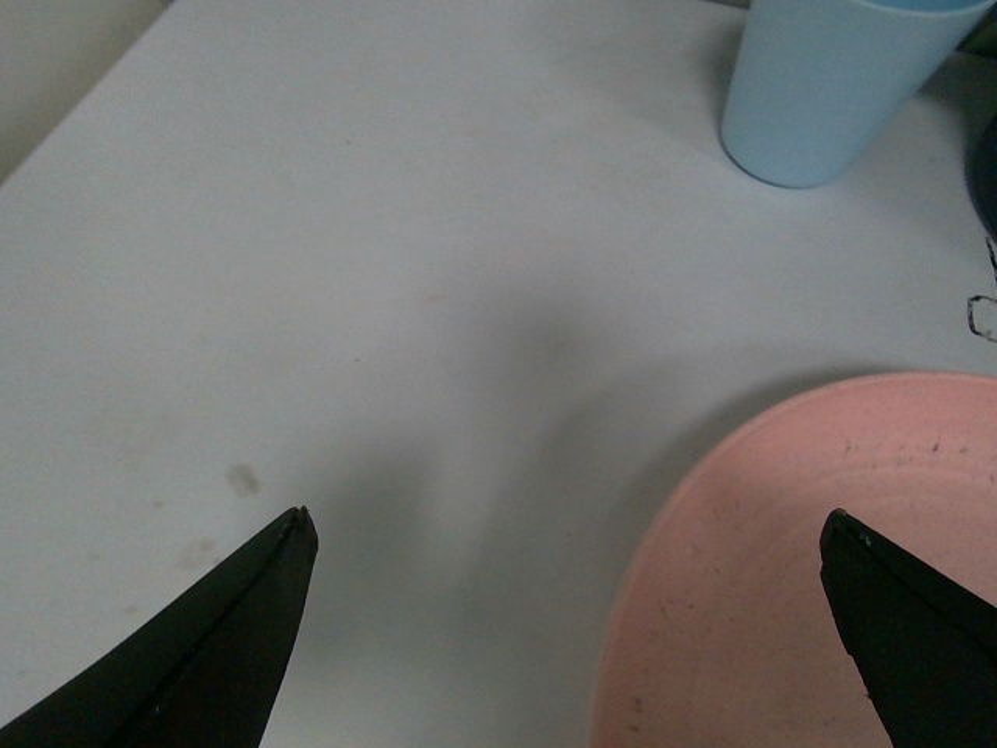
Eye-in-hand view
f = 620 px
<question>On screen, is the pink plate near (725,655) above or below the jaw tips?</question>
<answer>Below.</answer>
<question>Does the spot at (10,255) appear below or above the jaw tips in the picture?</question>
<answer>Above.</answer>
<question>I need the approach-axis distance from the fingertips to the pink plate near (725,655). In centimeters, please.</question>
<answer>Approximately 3cm.</answer>
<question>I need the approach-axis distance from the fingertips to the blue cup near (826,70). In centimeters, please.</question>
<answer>Approximately 16cm.</answer>
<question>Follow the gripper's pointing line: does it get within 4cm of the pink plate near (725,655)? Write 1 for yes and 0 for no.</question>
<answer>0</answer>
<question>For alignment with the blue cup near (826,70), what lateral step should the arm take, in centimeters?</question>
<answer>Right by 10cm.</answer>
